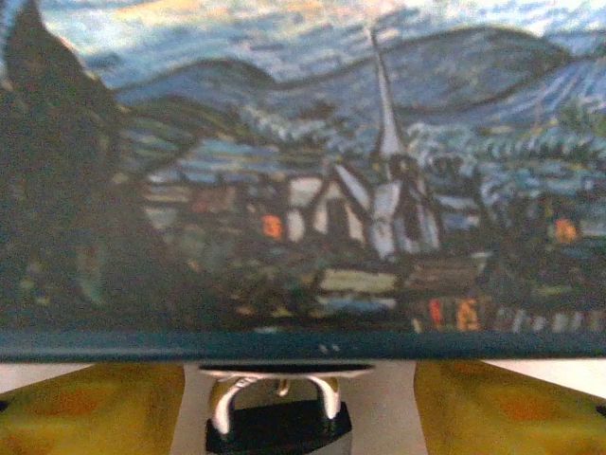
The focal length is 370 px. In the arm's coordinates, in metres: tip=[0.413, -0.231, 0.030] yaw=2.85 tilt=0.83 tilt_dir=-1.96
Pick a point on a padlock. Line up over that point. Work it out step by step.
Padlock: pixel (276, 423)
Spot straight below the gripper: (299, 366)
Offset right in the picture ≈ -0.006 m
Offset up in the picture ≈ -0.012 m
Picture right, in the arm's axes = (cos(yaw), sin(yaw)) = (cos(2.85), sin(2.85)) = (-0.958, 0.287)
Picture up, in the arm's axes = (-sin(yaw), cos(yaw)) = (-0.287, -0.958)
Move = offset right × picture right + offset up × picture up = -0.006 × (-0.958, 0.287) + (-0.012) × (-0.287, -0.958) = (0.009, 0.010) m
New position = tip + move = (0.413, -0.231) + (0.009, 0.010) = (0.422, -0.221) m
Distance to move = √(0.009² + 0.010²) = 0.013 m
Lined up already (within 0.02 m)? 0.013 < 0.02, so yes
